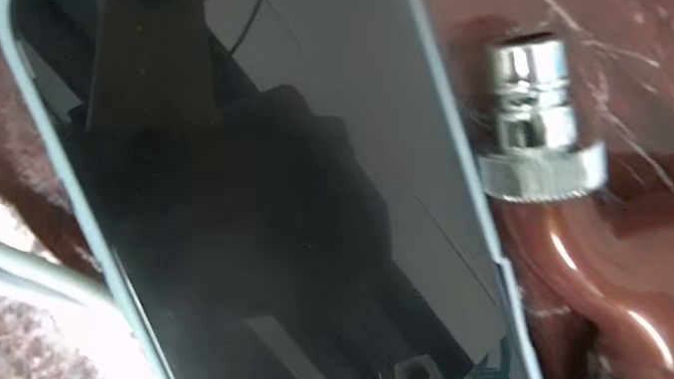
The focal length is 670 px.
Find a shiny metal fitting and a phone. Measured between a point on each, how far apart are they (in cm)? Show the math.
Shiny metal fitting: at (537, 168), depth ≈ 12.7 cm
Phone: at (219, 44), depth ≈ 12.3 cm
Offset across the image ≈ 6.4 cm
Depth offset = 12.7 - 12.3 = 0.4 cm
Straight-line distance = √(offset across the image² + depth offset²) = √(6.4² + 0.4²) = 6.4 cm
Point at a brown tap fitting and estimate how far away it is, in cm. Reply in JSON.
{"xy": [656, 264], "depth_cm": 13.1}
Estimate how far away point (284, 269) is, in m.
0.133
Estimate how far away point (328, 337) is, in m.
0.137
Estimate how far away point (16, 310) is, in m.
0.147
